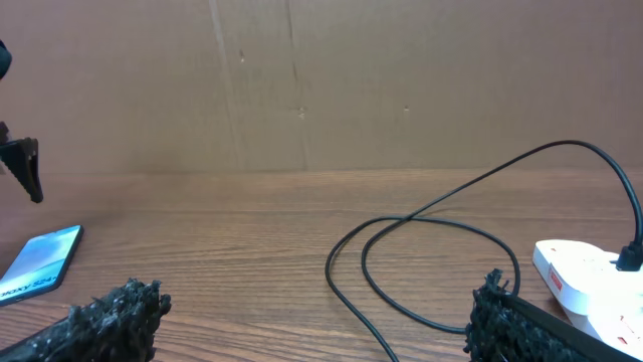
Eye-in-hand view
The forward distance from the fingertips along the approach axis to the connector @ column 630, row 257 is 5 inches.
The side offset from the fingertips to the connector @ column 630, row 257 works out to 10 inches to the right.
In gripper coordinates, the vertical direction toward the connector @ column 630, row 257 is down.
